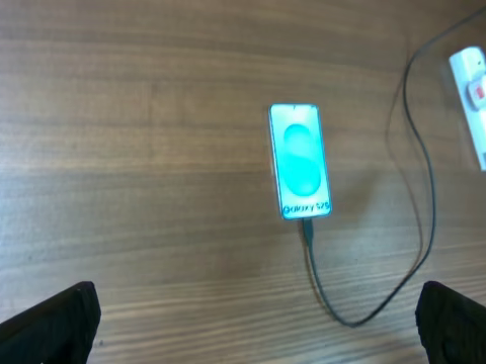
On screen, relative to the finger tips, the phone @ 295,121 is higher.
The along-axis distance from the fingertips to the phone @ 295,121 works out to 13 inches.
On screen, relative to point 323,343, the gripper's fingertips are higher.
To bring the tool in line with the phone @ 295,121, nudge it right.
